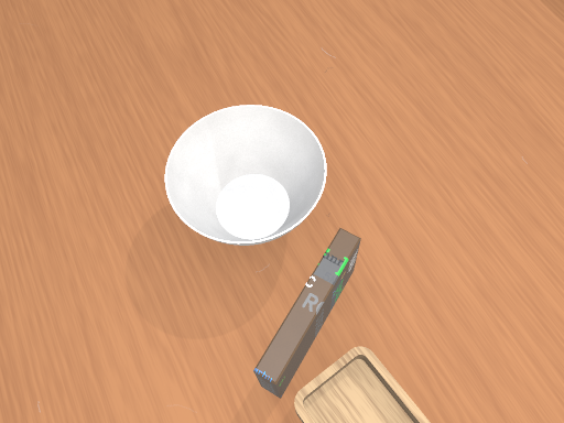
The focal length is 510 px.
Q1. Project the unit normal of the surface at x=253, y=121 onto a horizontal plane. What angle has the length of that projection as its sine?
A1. 68°

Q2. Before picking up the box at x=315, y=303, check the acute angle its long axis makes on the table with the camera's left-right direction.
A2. 59°

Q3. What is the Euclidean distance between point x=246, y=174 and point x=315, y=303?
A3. 4.4 in

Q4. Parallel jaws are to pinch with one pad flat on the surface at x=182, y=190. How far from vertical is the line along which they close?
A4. 66°

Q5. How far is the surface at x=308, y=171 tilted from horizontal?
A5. 65°

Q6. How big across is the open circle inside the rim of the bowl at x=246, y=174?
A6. 3.3 in

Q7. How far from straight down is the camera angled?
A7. 27°

